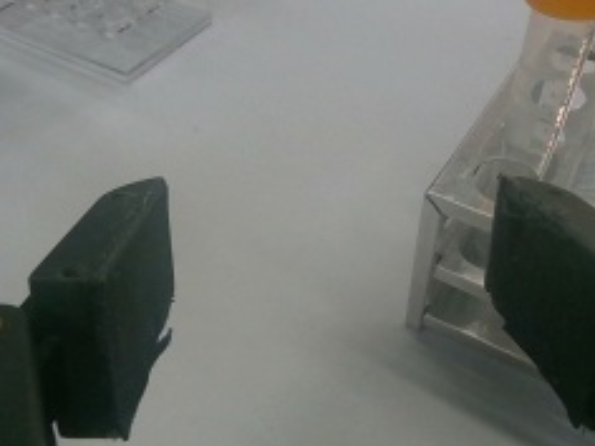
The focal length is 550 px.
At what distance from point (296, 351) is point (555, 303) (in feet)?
0.439

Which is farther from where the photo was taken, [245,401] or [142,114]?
[142,114]

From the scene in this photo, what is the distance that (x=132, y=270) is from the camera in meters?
0.080

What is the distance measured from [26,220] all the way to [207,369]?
0.122 metres

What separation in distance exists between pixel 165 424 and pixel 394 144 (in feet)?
0.556

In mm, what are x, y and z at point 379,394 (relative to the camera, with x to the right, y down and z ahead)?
(29, 60, 193)

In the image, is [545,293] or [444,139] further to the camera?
[444,139]

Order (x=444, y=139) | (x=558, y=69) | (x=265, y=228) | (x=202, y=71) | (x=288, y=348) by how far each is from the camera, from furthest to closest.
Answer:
(x=202, y=71) → (x=444, y=139) → (x=265, y=228) → (x=288, y=348) → (x=558, y=69)

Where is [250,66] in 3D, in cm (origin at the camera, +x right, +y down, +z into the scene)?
(-2.8, -9.4, 33.0)

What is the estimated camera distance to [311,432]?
185 mm

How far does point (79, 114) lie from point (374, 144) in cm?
16.6

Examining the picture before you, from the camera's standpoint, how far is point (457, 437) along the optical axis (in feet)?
0.598

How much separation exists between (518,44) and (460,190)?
217 millimetres

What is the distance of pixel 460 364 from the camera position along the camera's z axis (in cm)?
19.9

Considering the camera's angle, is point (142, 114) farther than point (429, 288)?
Yes

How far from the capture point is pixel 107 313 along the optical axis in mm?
71

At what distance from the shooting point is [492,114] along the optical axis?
6.89 inches

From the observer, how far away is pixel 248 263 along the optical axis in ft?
0.766

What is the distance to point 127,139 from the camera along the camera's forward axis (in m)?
0.291

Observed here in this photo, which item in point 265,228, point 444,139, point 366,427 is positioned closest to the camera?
point 366,427

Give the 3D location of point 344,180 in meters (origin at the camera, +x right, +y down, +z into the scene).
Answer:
(0.022, -0.021, 0.263)

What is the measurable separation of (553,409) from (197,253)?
0.149m

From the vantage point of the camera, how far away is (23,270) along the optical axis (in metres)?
0.237
